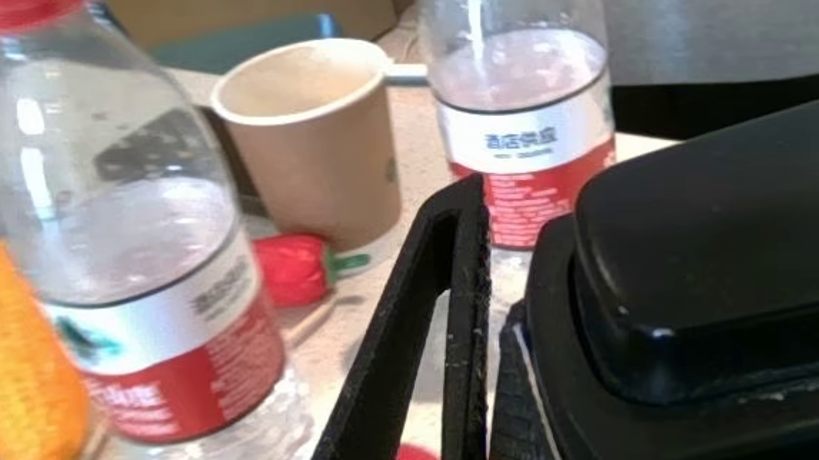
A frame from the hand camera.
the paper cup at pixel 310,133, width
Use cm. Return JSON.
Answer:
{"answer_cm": 7.3}
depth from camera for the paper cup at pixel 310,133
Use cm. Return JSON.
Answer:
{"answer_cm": 39.6}
